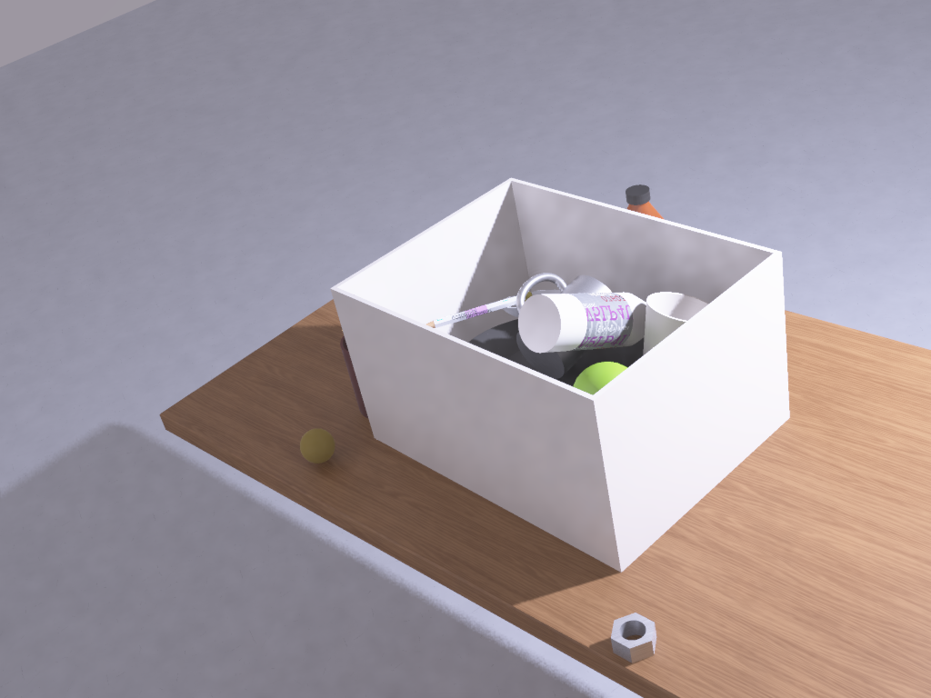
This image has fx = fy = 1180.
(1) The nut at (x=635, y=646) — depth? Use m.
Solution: 1.09
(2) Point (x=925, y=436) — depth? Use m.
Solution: 1.28
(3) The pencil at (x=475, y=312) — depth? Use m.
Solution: 1.42
